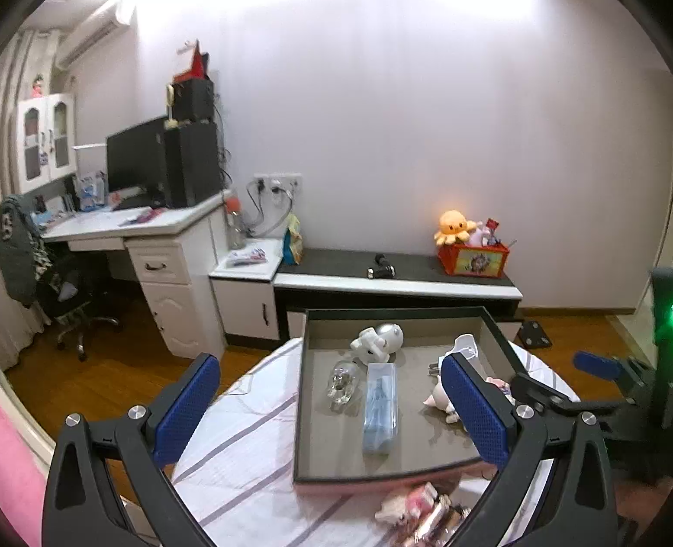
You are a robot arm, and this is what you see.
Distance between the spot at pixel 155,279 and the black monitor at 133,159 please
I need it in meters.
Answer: 0.745 m or so.
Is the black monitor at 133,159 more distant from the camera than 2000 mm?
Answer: no
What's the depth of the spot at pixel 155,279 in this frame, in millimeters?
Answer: The depth is 943 mm.
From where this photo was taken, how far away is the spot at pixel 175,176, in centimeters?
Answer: 93.4 cm, roughly.
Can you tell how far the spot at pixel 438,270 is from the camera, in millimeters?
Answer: 1261 mm or so.
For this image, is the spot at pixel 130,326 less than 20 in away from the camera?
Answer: no
